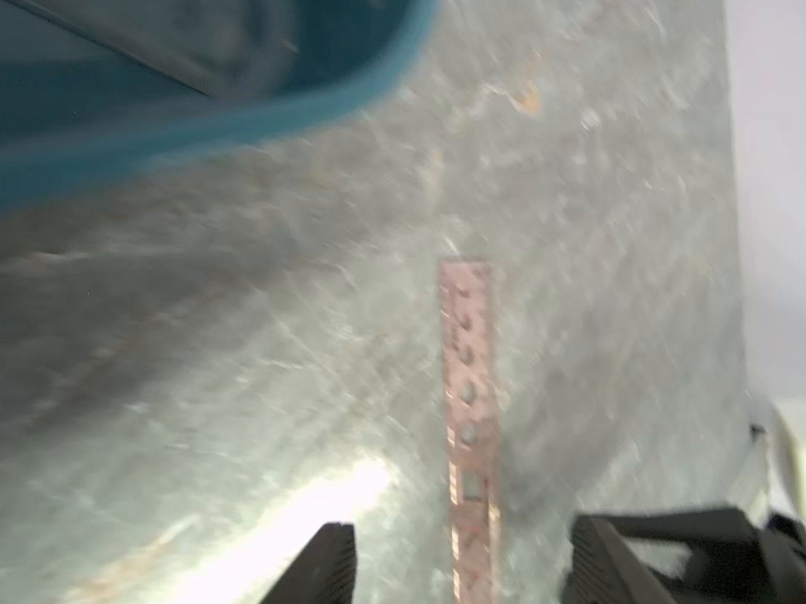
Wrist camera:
To get the dark teal storage box at pixel (28, 116) more centred, should the arm rotate the camera a bit right?
no
To centre the dark teal storage box at pixel (28, 116) in view, should the wrist camera pan left or right?
left
